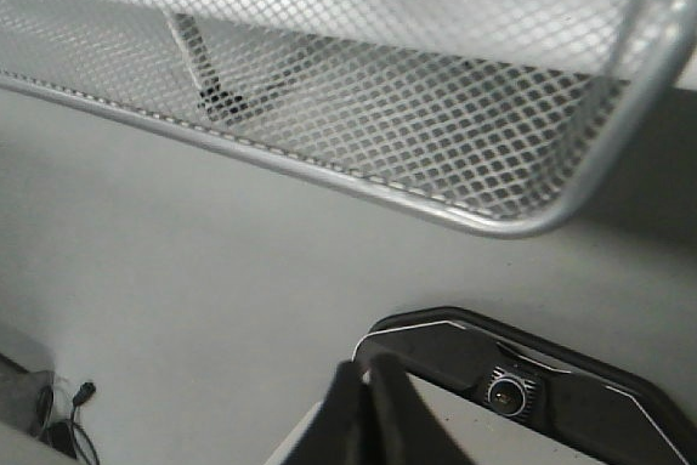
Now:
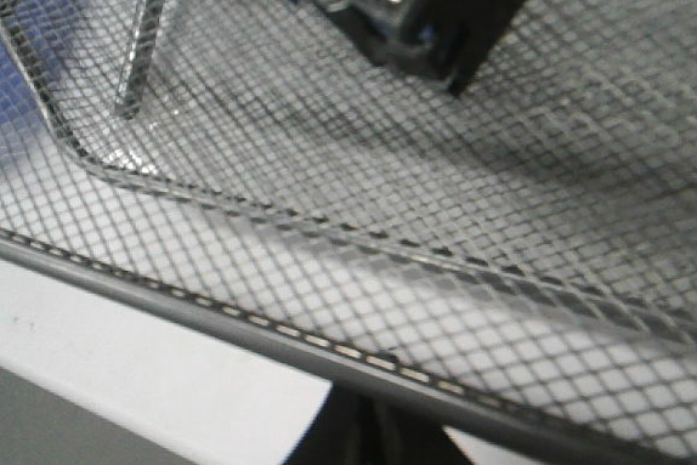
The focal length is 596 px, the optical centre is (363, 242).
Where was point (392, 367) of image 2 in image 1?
on the gripper
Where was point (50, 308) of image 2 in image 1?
out of view
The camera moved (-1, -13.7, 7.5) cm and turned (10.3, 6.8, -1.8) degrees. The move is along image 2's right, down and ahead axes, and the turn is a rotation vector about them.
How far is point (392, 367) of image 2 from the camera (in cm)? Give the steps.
Same point in image 1: it moves with the camera, so can't triangulate
Estimated depth ≈ 10.4 cm
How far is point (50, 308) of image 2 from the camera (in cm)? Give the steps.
Same point in image 1: out of view, so can't triangulate
Estimated depth ≈ 25.7 cm
